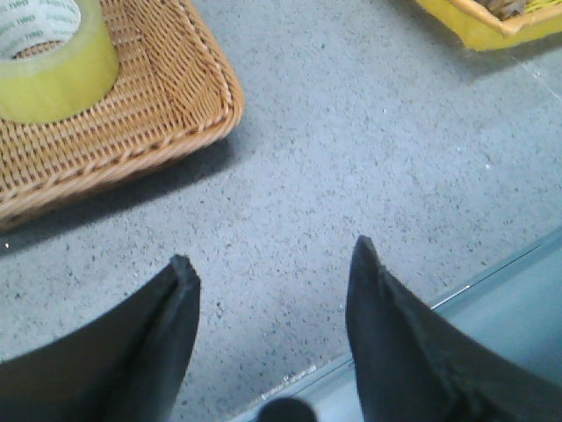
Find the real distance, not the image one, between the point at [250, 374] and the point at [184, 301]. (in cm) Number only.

18.1

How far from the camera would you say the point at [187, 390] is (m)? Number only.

0.255

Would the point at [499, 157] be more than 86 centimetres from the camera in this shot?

No.

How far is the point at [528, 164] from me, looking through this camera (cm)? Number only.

34.4

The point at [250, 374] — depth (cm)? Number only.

26.0

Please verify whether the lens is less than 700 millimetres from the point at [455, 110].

Yes.

